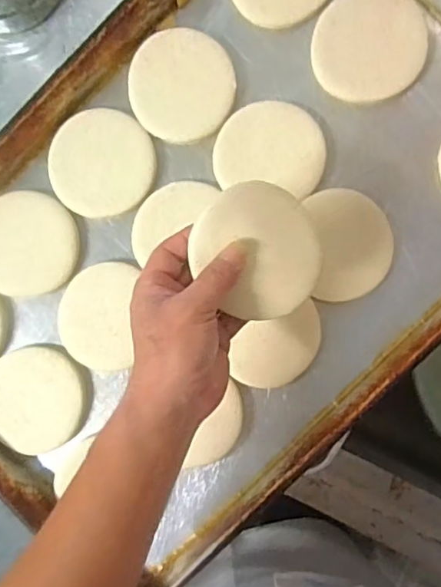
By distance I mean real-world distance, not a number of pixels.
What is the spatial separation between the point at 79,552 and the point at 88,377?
0.221 meters

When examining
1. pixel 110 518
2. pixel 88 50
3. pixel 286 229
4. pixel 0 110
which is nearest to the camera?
pixel 110 518

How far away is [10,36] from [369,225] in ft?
1.435

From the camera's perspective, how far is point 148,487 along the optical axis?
0.359 m

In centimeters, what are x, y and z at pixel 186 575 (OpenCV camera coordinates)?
(-3.1, 25.7, 49.8)

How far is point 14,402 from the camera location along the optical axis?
532 mm

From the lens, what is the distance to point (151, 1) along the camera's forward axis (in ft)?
1.756

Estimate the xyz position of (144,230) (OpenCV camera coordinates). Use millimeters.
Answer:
(-71, -57, 532)

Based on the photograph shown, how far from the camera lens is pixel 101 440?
363 mm

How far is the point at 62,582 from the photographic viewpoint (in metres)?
0.327

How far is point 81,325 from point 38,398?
0.263ft

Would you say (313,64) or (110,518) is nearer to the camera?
(110,518)

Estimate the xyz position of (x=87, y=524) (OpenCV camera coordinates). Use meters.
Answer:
(-0.081, 0.142, 0.337)

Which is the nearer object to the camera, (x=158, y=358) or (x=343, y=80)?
(x=158, y=358)

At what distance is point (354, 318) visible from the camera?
0.531m

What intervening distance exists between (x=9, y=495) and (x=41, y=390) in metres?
0.099

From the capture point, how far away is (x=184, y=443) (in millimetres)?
381

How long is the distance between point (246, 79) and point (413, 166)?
6.99 inches

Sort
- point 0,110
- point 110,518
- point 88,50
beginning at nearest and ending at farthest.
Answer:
point 110,518 < point 88,50 < point 0,110

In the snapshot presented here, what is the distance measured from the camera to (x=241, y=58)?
0.553m

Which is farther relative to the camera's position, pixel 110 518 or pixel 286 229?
pixel 286 229

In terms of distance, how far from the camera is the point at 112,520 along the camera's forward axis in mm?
342

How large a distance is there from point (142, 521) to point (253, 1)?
46.7 cm
